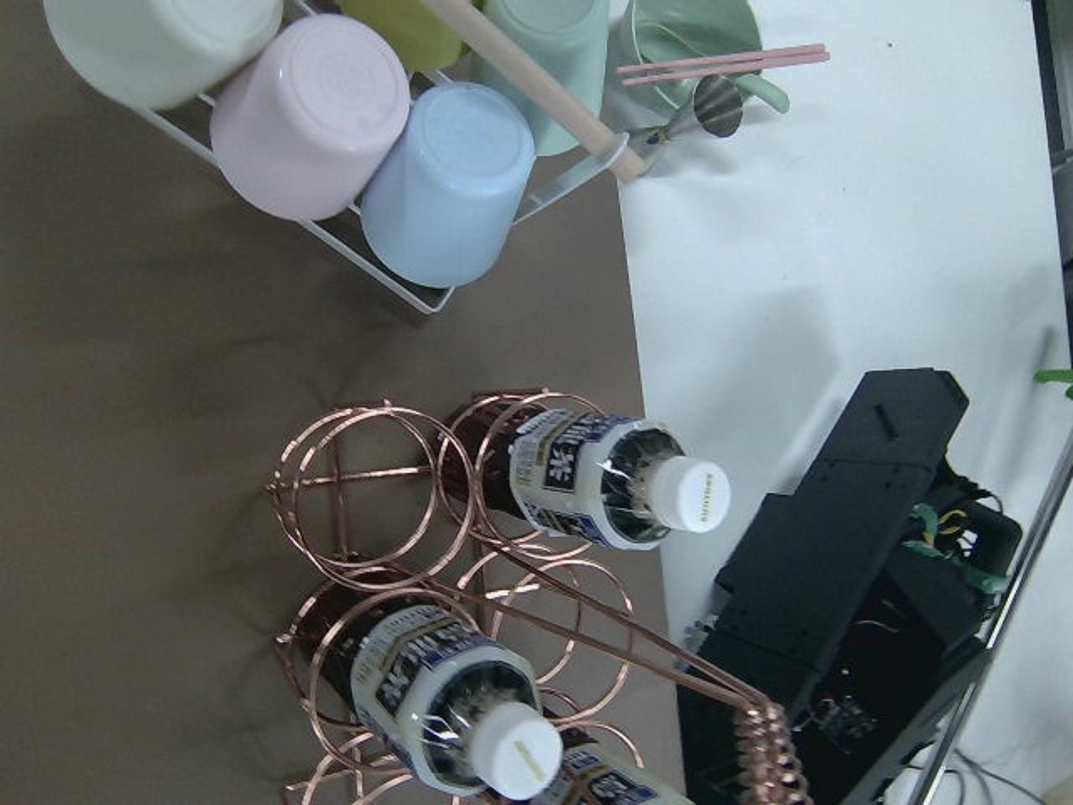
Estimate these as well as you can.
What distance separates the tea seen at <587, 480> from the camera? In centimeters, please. Somewhere near 33.5 cm.
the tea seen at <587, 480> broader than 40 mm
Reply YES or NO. YES.
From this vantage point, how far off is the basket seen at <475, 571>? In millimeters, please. The depth is 480 mm.
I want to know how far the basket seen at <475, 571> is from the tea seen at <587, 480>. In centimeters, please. ~17.1 cm
